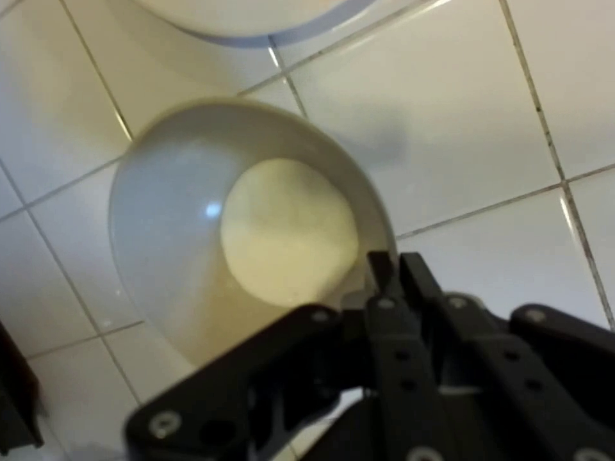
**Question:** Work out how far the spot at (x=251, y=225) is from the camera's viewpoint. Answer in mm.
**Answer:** 252

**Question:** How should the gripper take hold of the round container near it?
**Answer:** Pinch the container gently by its rim and keep it level so that nothing inside spills or falls out.

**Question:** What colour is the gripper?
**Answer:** The gripper is black.

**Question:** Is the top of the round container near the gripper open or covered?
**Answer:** Its top is open, so you can see down inside it.

